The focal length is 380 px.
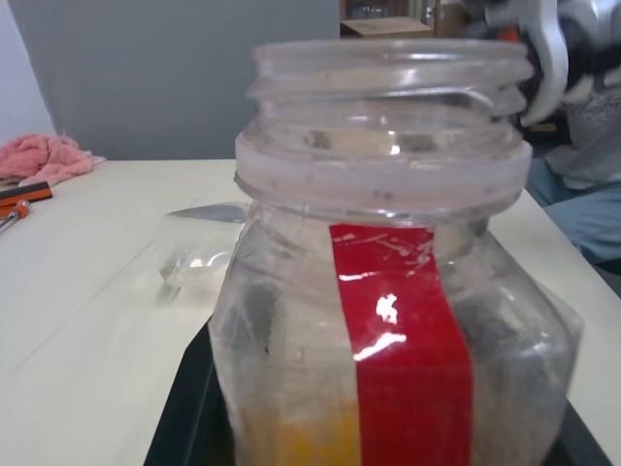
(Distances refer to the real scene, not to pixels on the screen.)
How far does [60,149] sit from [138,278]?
474 mm

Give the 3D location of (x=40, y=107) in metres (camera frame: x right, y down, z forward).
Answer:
(-0.515, -0.248, 0.727)

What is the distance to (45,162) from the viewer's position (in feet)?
2.14

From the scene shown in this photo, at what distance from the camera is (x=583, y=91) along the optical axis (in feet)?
0.79

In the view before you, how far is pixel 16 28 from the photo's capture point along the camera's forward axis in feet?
2.25

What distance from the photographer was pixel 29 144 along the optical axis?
2.132ft

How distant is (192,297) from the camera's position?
31.1cm

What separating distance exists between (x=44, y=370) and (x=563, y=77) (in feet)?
1.20

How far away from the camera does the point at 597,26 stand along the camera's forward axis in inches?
8.99

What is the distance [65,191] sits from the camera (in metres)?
0.58

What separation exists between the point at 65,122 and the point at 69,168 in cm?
15.4

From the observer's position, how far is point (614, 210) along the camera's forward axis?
0.91 m

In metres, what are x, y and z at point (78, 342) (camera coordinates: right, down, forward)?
(-0.164, 0.075, 0.271)

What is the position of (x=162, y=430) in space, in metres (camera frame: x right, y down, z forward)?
(-0.022, 0.029, 0.057)

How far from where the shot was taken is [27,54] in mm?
702

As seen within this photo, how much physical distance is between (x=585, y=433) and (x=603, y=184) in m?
1.15
